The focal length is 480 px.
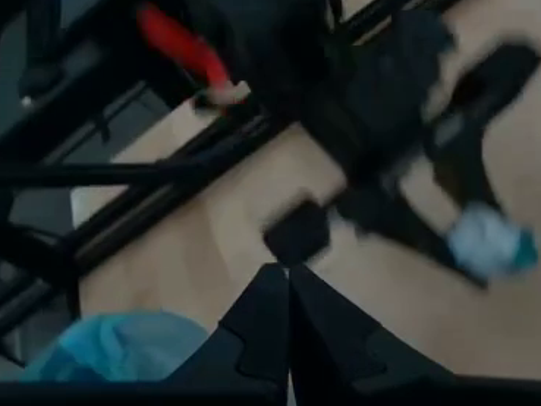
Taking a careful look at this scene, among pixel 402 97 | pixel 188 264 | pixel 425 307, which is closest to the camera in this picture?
pixel 402 97

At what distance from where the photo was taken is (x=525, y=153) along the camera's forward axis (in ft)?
1.392

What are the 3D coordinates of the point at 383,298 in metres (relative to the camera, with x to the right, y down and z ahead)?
(0.097, 0.083, 0.419)

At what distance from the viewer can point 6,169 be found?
0.467 metres

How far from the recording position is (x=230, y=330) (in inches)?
2.86

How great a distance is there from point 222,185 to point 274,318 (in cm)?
53.0

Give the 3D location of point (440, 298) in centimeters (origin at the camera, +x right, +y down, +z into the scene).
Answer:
(13.7, 7.8, 39.6)

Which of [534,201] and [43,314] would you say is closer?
[534,201]

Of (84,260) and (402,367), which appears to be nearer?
(402,367)

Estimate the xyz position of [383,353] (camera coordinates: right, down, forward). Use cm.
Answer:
(1.5, 2.1, 6.6)

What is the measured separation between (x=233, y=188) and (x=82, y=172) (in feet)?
0.587

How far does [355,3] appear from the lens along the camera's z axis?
62.6cm

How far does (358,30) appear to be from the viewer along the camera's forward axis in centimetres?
59.0

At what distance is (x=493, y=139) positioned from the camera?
448 mm

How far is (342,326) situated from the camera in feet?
0.244

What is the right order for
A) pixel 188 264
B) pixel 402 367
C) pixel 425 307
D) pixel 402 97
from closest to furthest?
pixel 402 367 < pixel 402 97 < pixel 425 307 < pixel 188 264

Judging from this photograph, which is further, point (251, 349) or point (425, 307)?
point (425, 307)

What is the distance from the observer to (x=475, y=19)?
20.95 inches

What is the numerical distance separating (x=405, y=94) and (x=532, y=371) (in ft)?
0.719

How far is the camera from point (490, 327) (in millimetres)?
365

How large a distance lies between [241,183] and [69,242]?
25.1cm

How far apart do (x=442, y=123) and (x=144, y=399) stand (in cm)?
26.5

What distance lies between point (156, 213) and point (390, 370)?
576 mm
